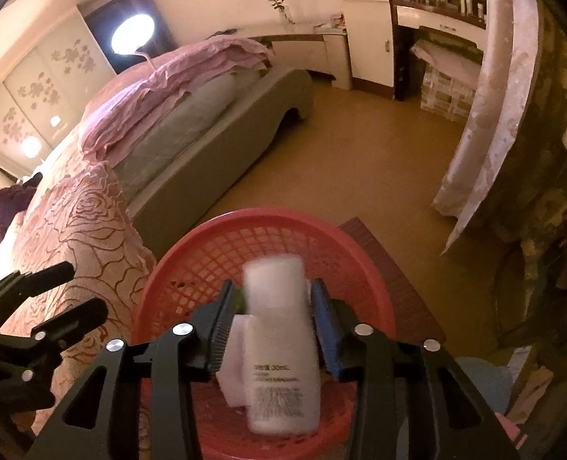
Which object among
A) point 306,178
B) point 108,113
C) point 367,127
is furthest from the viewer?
point 367,127

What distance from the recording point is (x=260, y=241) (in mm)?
213

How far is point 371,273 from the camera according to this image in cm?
14.6

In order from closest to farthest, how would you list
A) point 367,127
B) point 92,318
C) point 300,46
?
point 92,318
point 367,127
point 300,46

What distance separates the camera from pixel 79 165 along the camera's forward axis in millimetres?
600

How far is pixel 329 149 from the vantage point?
3.303ft

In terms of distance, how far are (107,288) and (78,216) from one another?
0.346 feet

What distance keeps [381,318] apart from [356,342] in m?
0.068

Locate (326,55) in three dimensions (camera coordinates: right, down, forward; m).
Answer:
(0.283, -1.083, 1.138)

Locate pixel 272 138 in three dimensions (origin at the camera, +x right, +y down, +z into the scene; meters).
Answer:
(-0.050, -0.433, 1.046)

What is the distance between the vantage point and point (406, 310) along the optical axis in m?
0.282

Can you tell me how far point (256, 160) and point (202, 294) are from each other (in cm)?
93.4

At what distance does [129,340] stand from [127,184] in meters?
0.747

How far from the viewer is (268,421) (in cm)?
9.1

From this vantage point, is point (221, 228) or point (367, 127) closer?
point (221, 228)

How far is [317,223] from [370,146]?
3.128 ft

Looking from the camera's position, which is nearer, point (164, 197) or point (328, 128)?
point (164, 197)

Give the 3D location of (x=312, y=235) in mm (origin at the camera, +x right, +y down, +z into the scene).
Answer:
(23, 5, 182)

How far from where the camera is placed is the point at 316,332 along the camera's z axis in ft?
0.334

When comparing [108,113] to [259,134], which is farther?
[259,134]

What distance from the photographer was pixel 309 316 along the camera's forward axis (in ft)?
0.347

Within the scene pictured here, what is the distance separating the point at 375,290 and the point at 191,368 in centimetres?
11.8

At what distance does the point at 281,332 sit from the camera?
0.338 ft
